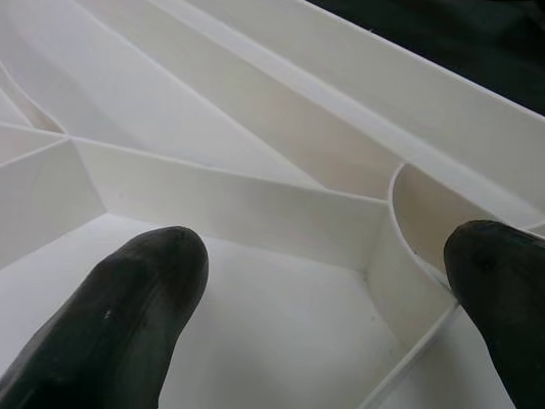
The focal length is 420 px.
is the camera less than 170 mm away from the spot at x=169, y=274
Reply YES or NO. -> YES
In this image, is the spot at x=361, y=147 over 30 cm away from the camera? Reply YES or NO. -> NO
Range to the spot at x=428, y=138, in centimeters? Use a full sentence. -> In camera coordinates, the spot at x=428, y=138 has a depth of 15.8 cm.
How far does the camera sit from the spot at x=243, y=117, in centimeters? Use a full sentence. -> The camera sees the spot at x=243, y=117 at a depth of 18.5 cm.
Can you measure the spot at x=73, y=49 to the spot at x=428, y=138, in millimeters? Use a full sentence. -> A straight line from the spot at x=73, y=49 to the spot at x=428, y=138 would be 191 mm long.
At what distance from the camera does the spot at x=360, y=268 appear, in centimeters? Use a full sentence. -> From where the picture was taken, the spot at x=360, y=268 is about 12.9 cm away.
